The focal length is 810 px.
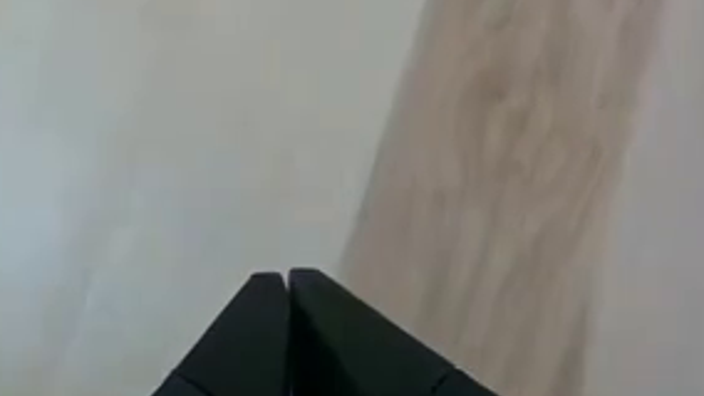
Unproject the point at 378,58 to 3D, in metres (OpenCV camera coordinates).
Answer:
(0.005, -0.028, 0.164)

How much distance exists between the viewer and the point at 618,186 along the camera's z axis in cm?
16.5

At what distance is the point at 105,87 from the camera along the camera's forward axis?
15.5cm

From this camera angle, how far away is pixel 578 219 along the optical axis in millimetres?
163

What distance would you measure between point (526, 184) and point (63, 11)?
99mm

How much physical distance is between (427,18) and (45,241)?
8.8 centimetres

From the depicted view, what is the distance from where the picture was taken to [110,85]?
0.155 m

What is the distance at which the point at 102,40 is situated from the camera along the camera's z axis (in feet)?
0.513

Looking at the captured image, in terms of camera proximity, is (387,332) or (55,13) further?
(55,13)

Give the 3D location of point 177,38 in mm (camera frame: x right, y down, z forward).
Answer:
(-36, -32, 159)

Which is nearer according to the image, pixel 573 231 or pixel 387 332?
pixel 387 332

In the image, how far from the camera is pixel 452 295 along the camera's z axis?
157 millimetres

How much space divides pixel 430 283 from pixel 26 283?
0.251 ft

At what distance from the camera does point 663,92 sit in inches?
6.71

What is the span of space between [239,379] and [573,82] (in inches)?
4.59

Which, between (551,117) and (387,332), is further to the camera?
(551,117)

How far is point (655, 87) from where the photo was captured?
170 mm

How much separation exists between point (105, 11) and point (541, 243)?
97mm

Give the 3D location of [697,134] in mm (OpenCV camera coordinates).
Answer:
(66, -13, 169)

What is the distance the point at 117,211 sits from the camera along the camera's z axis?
0.150 meters

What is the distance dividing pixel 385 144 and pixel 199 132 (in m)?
0.036
